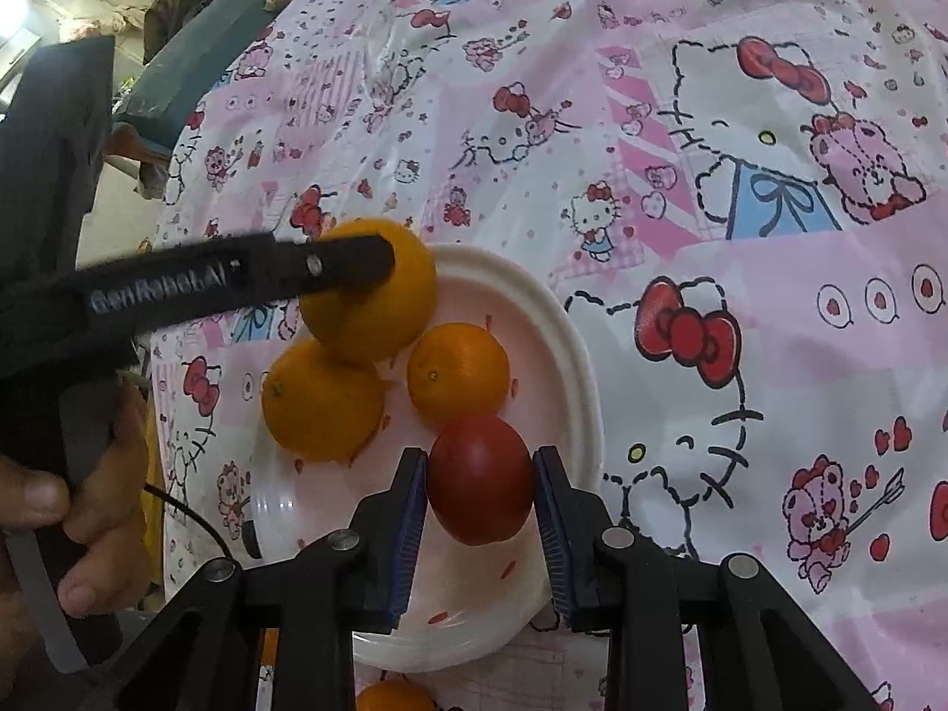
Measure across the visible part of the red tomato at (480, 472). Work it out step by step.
True size ≈ 3.7 cm
Opposite edges: (480, 415), (480, 544)
Size in pixels = 544 - 415 = 129 px
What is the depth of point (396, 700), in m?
0.138
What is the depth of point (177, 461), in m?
0.263
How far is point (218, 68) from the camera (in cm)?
39.7
